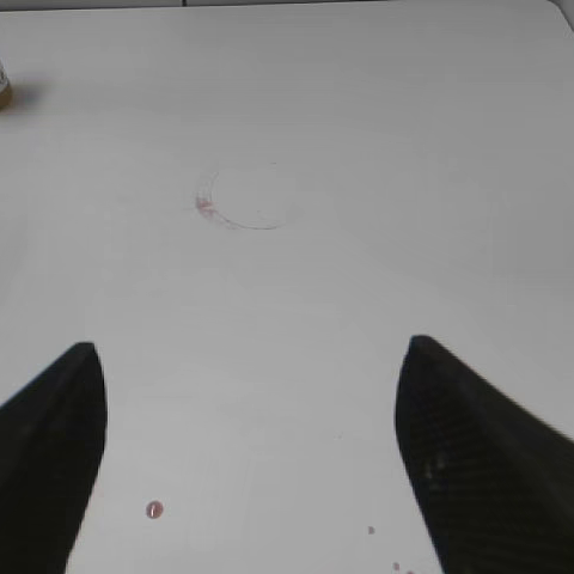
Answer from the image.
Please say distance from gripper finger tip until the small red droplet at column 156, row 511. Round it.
9 inches.
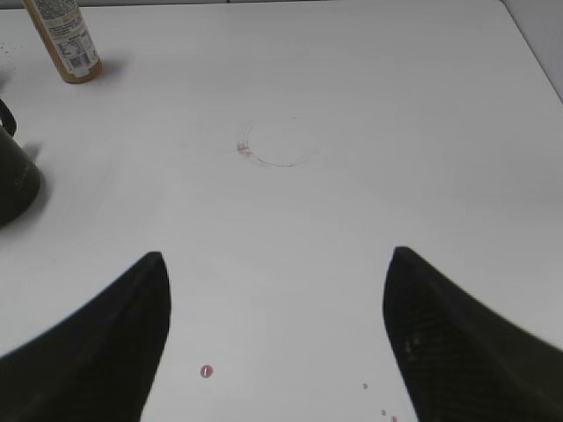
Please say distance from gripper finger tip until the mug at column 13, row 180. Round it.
14 inches.
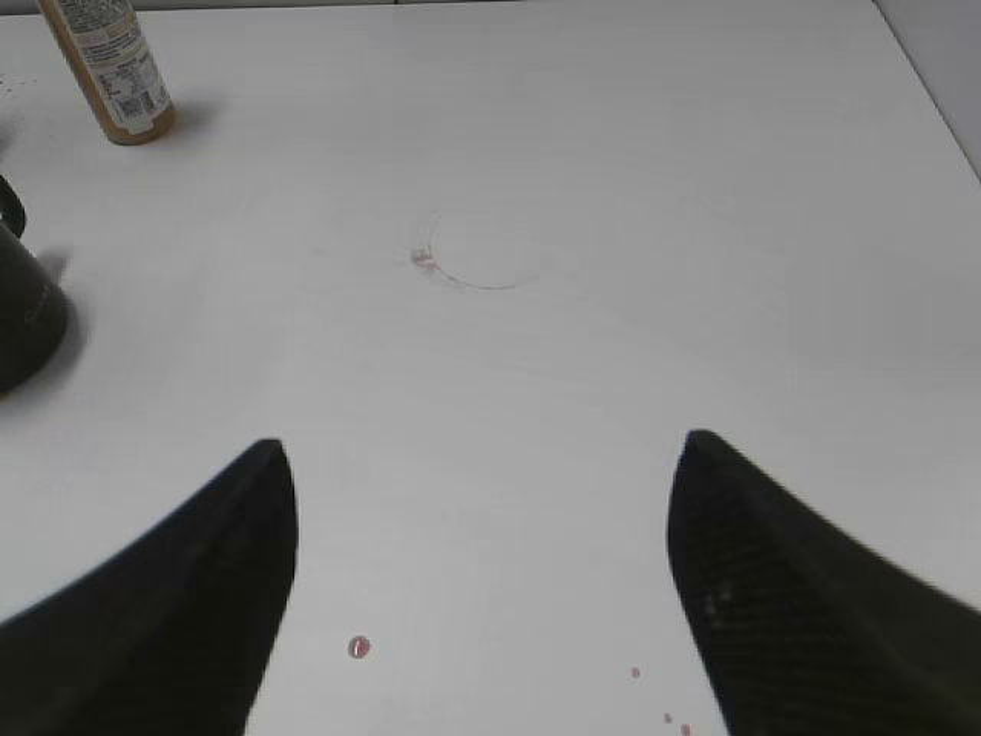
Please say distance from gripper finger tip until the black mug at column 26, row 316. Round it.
14 inches.
